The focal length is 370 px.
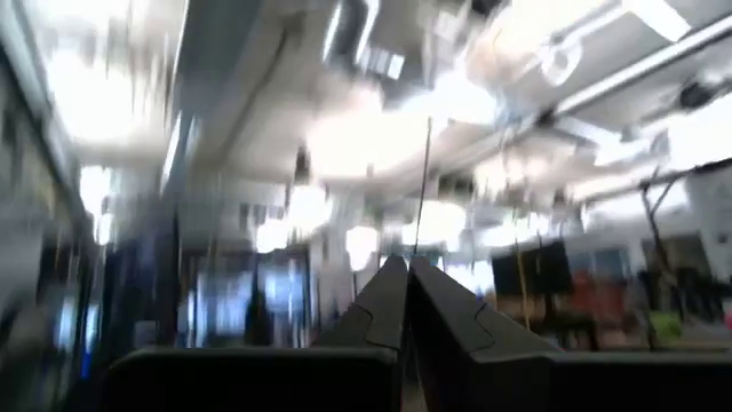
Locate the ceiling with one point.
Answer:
[383,192]

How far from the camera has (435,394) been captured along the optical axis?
2.94 inches

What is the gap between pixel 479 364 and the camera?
5.3 centimetres

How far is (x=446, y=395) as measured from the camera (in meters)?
0.07

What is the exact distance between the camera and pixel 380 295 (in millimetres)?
77

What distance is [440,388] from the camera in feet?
0.23

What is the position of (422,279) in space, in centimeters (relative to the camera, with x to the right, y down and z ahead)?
(1.3, 1.7, 8.6)

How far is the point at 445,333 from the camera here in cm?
6.7

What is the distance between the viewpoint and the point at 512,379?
0.04 metres

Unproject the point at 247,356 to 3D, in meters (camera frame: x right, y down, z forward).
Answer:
(-0.012, 0.015, 0.036)

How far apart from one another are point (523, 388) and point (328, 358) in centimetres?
2.2

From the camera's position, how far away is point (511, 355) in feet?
0.18
